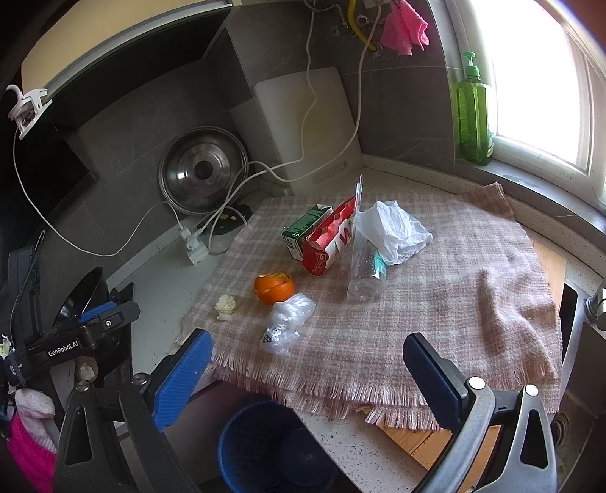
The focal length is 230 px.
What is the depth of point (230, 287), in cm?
44.4
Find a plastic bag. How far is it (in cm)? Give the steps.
Position in the image: (289, 315)
Endpoints: (269, 314), (298, 331)
Size in pixels = sqrt((298 - 269)^2 + (331 - 314)^2) = 34 px
True size ≈ 4.7 cm
Distance from the camera = focal length * true size / size in pixels = 230 * 4.7 / 34 = 31.8 cm
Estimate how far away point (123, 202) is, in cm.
56.7
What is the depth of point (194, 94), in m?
0.560
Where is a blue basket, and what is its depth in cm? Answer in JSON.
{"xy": [253, 442], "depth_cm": 42.0}
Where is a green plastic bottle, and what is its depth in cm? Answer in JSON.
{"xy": [476, 144], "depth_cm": 40.5}
